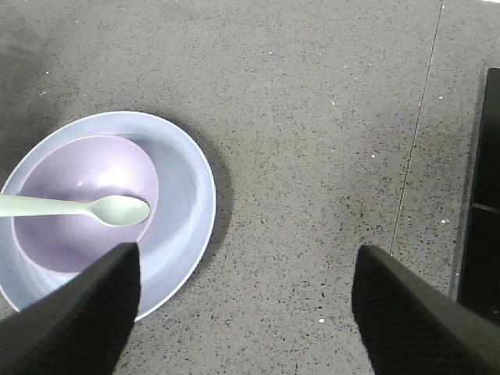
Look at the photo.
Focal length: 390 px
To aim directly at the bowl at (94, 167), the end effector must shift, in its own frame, down.
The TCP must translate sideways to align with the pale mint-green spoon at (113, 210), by 0.13 meters to the left.
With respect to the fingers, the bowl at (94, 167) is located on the left.
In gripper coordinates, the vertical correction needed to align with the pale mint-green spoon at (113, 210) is 0.09 meters down.
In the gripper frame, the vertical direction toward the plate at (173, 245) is down.
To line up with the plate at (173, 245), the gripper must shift left.
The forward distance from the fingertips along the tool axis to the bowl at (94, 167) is 0.27 meters.
